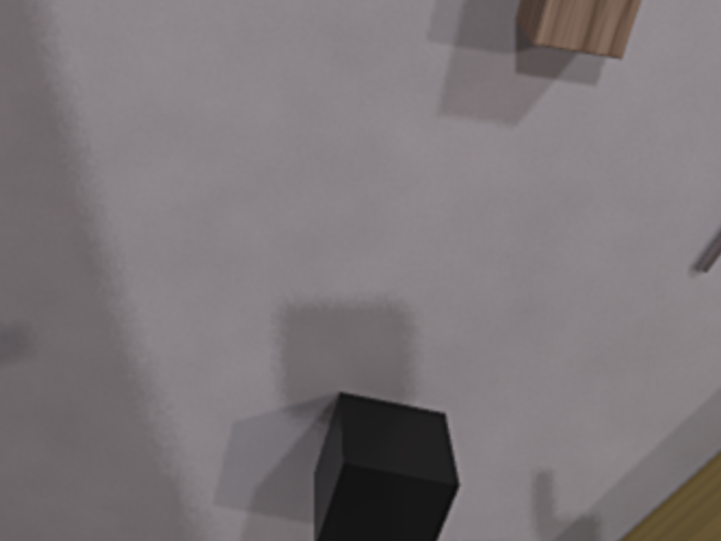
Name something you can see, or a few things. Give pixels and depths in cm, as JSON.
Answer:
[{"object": "cube", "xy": [384, 481], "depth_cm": 27.0}]

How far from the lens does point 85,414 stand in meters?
0.295

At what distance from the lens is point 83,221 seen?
265 millimetres

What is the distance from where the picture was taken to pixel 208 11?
240 millimetres

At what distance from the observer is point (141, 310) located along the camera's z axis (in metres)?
0.279

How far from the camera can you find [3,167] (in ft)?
0.842

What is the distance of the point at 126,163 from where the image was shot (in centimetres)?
25.8
